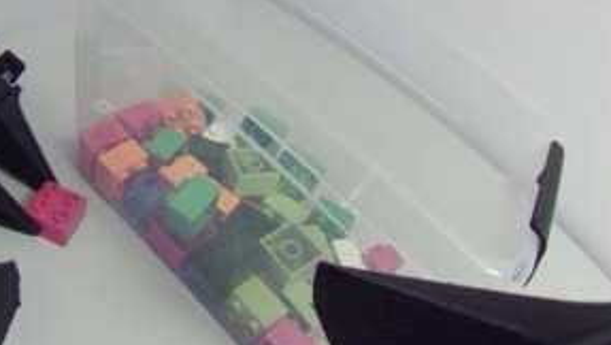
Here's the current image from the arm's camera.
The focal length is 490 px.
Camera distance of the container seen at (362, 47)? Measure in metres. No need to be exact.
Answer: 0.33 metres
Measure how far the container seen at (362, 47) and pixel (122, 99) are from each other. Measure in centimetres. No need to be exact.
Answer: 17 centimetres
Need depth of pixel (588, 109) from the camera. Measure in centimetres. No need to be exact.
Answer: 53 centimetres
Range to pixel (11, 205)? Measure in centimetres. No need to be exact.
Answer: 26 centimetres
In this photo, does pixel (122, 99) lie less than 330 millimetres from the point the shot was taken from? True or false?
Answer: true
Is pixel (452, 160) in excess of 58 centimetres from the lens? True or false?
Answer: false
